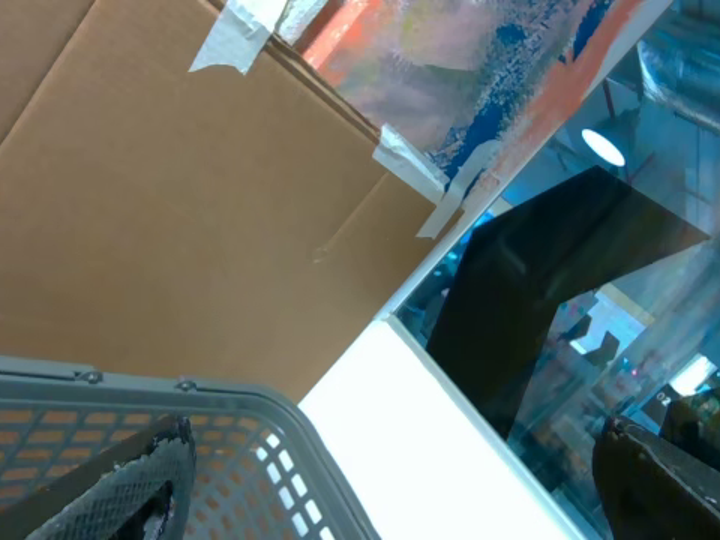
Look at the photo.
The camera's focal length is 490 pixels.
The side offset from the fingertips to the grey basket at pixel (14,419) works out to 30.6 centimeters left.
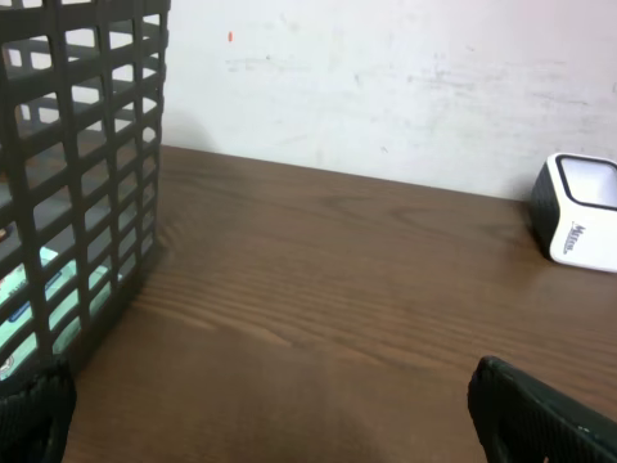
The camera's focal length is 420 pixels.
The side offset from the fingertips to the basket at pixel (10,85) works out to 9.4 centimeters left.
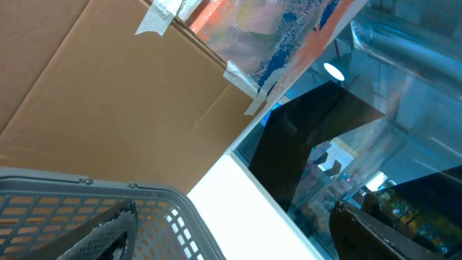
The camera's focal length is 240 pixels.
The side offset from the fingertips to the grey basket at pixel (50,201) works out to 30.6 centimeters left.
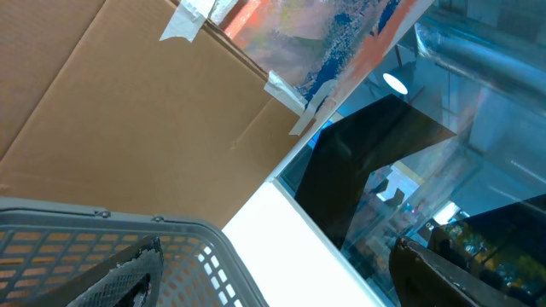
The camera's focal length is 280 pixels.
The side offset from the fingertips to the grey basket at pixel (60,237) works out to 30.5 centimeters left.
